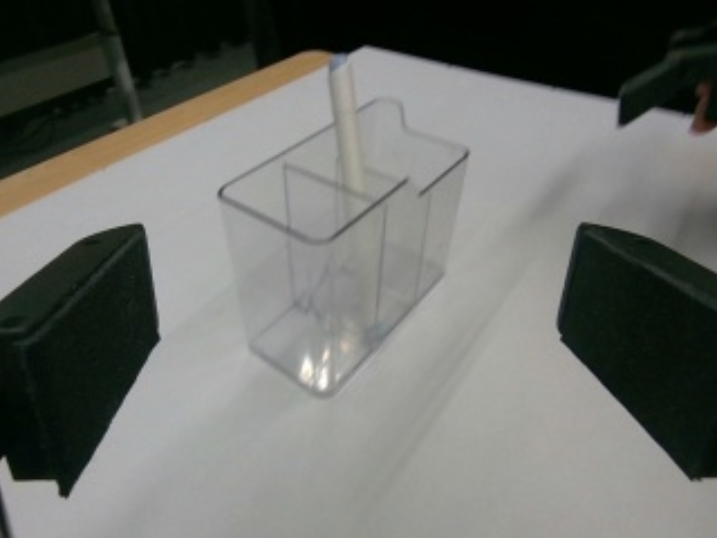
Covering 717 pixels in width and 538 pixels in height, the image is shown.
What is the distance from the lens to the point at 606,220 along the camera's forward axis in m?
0.37

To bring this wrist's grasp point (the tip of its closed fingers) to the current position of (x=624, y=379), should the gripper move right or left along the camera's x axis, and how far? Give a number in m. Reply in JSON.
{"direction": "right", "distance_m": 0.044}

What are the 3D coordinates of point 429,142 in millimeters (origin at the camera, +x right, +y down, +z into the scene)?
(39, -72, 279)

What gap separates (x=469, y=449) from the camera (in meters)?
0.23

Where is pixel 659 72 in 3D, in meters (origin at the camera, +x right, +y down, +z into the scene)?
(0.176, -0.115, 0.297)

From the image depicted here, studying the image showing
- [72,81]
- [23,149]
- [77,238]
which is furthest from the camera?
[23,149]

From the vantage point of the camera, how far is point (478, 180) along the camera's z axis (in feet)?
1.36

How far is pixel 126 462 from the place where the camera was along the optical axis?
22.3 cm

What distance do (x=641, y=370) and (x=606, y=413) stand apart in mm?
192

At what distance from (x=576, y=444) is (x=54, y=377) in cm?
23.6

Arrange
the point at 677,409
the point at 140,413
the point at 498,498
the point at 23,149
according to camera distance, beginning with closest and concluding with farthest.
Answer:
the point at 677,409, the point at 498,498, the point at 140,413, the point at 23,149

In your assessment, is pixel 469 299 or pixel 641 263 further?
pixel 469 299

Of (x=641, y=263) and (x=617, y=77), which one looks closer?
(x=641, y=263)

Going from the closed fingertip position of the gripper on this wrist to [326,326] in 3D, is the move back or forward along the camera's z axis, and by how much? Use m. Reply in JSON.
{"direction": "forward", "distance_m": 0.105}

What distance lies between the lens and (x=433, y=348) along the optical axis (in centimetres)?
27.9

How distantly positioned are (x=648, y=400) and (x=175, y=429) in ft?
0.71

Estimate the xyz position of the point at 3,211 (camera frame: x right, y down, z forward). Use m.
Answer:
(-0.309, -0.050, 0.399)

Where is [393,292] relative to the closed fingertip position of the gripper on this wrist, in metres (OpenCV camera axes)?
(0.016, 0.010, 0.149)

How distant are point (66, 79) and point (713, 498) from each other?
1908 millimetres

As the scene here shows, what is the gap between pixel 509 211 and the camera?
380 millimetres

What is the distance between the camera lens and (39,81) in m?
1.50

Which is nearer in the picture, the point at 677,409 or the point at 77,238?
the point at 677,409

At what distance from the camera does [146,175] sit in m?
0.41

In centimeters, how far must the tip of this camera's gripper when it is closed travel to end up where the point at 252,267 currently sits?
12.2

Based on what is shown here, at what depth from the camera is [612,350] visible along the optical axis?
0.09 meters

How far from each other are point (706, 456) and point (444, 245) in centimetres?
22.7

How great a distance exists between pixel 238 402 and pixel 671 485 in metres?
0.20
